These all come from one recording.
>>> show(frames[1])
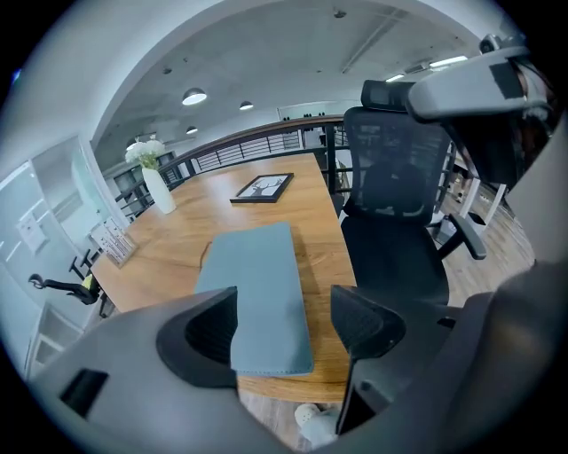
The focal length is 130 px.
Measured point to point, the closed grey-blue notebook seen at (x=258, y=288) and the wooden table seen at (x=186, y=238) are 10.0 in apart.
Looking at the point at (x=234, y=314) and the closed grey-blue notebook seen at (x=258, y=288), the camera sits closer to the point at (x=234, y=314).
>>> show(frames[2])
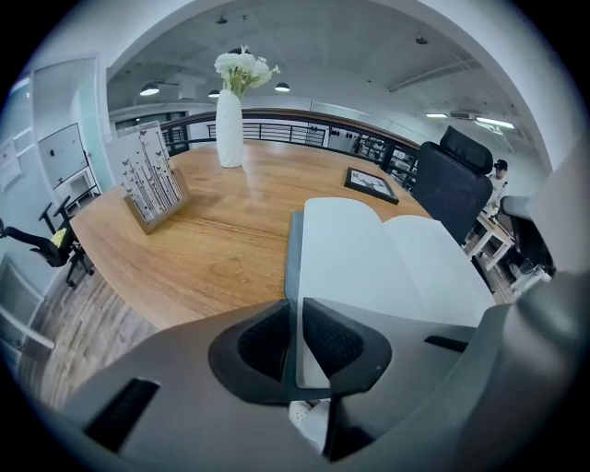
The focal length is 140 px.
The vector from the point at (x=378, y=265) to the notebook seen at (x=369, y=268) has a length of 0.6 in.
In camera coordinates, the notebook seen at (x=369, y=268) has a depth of 5.7 in.
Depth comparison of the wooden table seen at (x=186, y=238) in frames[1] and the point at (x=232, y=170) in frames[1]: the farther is the point at (x=232, y=170) in frames[1].
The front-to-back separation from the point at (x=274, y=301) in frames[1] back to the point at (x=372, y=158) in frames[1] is 15.5 in.
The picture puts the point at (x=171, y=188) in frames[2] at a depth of 7.0 in.
